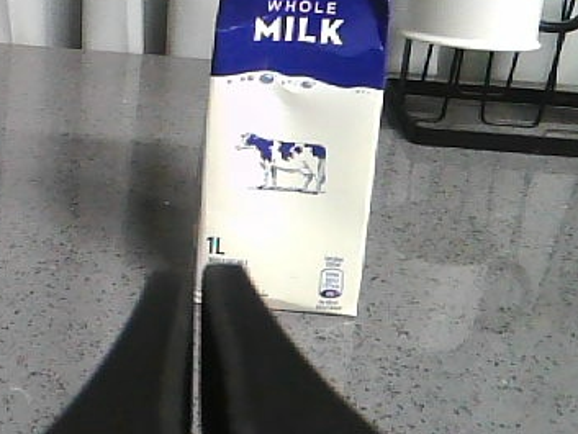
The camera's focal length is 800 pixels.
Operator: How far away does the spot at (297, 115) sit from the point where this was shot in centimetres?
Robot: From the look of it, the spot at (297, 115) is 33.1 cm from the camera.
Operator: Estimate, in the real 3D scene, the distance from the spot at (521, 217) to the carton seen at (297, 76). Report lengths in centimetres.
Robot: The 3D distance between the spot at (521, 217) and the carton seen at (297, 76) comes to 22.0 cm.
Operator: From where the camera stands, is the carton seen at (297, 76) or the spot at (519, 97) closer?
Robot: When the carton seen at (297, 76) and the spot at (519, 97) are compared by distance to the camera, the closer is the carton seen at (297, 76).
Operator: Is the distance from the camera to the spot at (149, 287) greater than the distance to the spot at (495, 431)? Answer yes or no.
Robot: no
